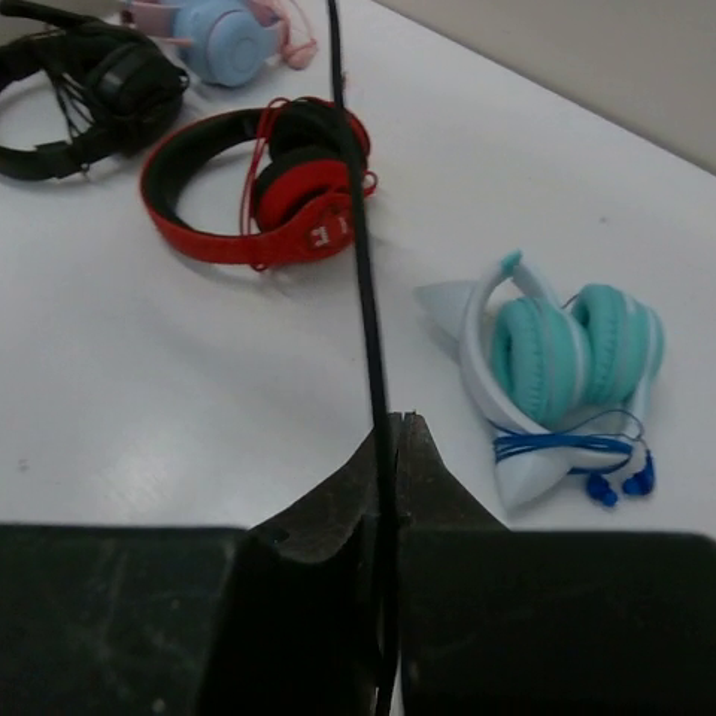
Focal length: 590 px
Suppose a drawer is sized exactly for the headphones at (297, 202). Could the earcup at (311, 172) go in it?
Answer: yes
Counting objects from the left edge of the photo, would the black headset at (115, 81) be counted before the headphones?
Answer: yes
If held right in front of the wrist camera, which would block more of the view, the earcup or the headphones?
Answer: the headphones
Suppose a hand passes sideways just in front of the lens, blocking the headphones later than the black headset. From which side, right or left, did it enter?
Answer: left
Which side of the photo, top or bottom, should a crop start from so that the black headset disappears before the headphones?
Answer: top
